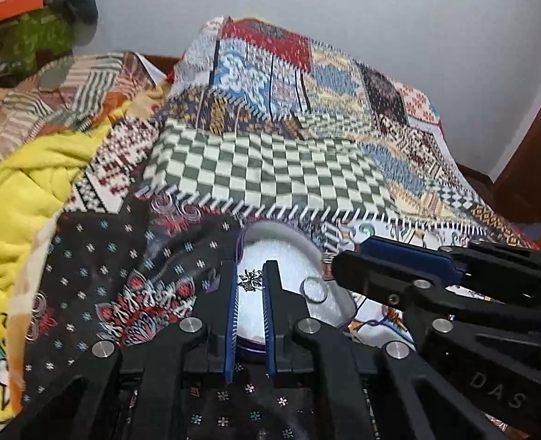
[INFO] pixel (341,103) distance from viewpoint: 22.9 inches
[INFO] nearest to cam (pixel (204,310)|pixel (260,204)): Pixel (204,310)
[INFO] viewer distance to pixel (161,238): 7.9 inches
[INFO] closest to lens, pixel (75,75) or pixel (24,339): Pixel (24,339)
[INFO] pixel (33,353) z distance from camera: 5.7 inches
